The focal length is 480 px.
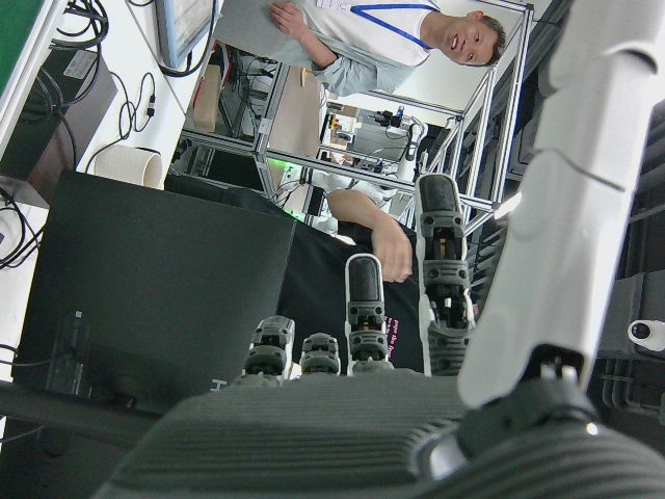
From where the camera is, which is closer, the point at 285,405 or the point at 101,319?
the point at 285,405

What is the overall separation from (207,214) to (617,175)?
569mm

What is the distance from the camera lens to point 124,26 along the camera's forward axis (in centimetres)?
86.7

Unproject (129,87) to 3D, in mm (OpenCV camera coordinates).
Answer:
(-395, -319, 930)

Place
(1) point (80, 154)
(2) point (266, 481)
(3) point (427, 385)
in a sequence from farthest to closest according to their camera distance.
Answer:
(1) point (80, 154)
(3) point (427, 385)
(2) point (266, 481)

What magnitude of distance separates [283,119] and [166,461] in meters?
2.632

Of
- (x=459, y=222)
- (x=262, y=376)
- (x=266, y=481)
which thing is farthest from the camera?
(x=459, y=222)

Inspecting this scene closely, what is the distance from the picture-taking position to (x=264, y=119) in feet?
7.728

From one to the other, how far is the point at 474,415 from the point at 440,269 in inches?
4.91

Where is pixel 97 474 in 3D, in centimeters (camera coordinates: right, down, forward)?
(-31.3, 29.3, 63.4)

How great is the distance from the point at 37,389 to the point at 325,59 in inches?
63.68

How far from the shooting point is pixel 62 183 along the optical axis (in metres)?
0.619

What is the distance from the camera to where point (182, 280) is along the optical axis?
2.009ft

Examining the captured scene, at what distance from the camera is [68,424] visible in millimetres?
541

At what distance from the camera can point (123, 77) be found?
0.901 meters

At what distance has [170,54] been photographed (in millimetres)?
1027

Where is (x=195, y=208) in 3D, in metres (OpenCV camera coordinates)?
(-0.175, -0.057, 0.612)

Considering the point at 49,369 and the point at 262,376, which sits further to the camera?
the point at 49,369

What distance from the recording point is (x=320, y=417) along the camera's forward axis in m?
0.087

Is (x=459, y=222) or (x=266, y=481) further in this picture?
(x=459, y=222)

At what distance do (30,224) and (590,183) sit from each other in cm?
80.1

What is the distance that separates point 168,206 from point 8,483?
0.426 meters

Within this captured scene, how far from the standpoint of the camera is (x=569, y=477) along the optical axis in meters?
0.063
